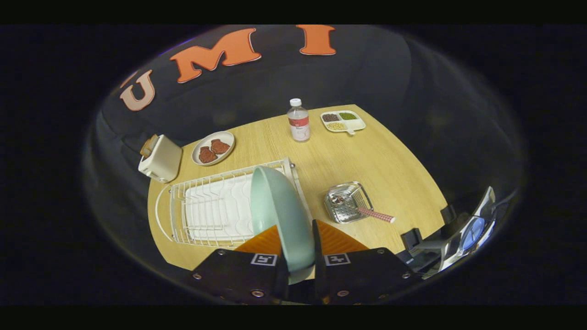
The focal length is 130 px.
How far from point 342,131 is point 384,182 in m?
0.25

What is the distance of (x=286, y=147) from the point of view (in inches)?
17.31

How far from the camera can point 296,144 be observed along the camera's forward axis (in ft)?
1.45

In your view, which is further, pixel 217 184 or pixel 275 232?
pixel 217 184

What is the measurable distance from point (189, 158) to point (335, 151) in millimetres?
618

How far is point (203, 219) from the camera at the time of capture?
311 mm

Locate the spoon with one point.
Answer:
(362, 210)

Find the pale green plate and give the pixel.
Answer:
(280,215)

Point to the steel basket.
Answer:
(346, 201)

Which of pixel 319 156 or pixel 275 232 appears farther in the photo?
pixel 319 156

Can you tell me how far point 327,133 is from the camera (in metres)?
0.45

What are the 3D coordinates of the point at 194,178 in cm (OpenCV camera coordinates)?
(-33.9, 3.8, 41.3)

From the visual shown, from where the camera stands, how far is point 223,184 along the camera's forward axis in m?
0.38

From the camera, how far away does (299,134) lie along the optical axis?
414 millimetres

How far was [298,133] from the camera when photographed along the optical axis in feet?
1.35

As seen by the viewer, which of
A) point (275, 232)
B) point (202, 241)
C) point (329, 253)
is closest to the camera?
point (329, 253)

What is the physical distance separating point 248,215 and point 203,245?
181 millimetres

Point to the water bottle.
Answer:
(299, 120)

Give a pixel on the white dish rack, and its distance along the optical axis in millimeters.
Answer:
[215, 206], 333 millimeters

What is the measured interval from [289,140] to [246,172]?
19.0cm

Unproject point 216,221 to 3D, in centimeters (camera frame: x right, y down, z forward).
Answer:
(-18.6, 15.1, 30.6)

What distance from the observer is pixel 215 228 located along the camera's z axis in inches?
11.56
